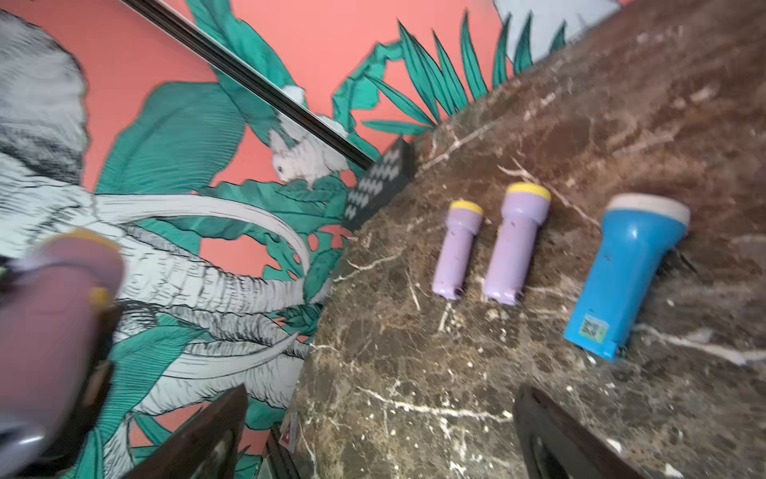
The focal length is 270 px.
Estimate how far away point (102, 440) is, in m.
0.512
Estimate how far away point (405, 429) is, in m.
0.345
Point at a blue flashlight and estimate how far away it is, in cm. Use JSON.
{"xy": [644, 225], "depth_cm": 19.5}
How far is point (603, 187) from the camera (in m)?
0.267
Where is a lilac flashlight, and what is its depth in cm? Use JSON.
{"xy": [528, 198], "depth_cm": 28.5}
